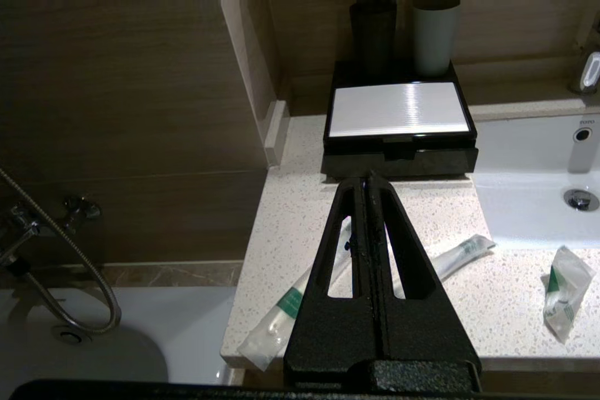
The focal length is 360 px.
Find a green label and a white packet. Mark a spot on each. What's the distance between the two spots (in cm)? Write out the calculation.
Green label: at (285, 306), depth: about 39.8 cm
White packet: at (571, 274), depth: about 37.0 cm
Offset in the image plane: about 30.2 cm
Depth offset = 39.8 - 37.0 = 2.8 cm
Straight-line distance = sqrt(offset in the image plane^2 + depth offset^2) = sqrt(30.2^2 + 2.8^2) = 30.3 cm
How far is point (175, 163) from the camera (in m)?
0.590
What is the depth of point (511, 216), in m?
0.639
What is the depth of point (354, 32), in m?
0.592
